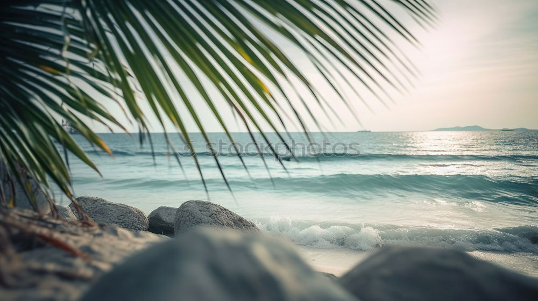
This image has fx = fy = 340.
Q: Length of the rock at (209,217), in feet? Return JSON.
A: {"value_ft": 2.2}
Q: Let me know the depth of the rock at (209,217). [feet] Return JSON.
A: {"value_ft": 9.3}
